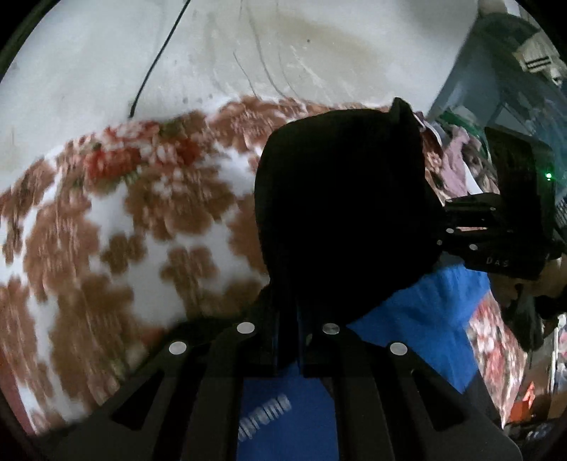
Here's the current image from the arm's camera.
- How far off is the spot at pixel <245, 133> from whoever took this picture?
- About 462 millimeters from the camera.
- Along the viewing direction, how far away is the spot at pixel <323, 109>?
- Around 567 millimeters.
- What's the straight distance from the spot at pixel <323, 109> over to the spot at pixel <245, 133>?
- roughly 268 millimeters
